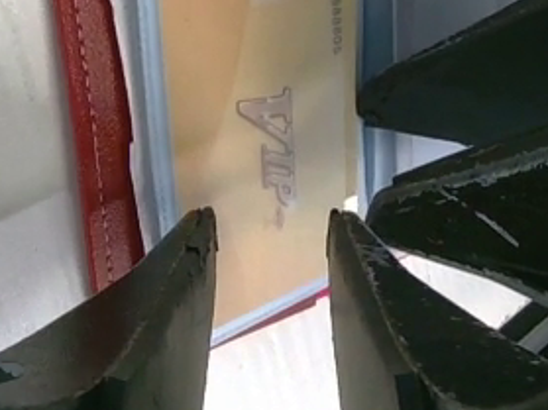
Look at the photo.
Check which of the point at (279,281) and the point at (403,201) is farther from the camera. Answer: The point at (279,281)
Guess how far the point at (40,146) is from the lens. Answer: Around 5.6 inches
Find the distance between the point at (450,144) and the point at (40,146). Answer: Around 4.7 inches
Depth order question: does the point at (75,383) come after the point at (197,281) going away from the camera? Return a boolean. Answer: False
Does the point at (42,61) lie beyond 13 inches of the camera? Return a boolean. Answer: False
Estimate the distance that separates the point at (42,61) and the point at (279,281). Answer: Around 3.2 inches
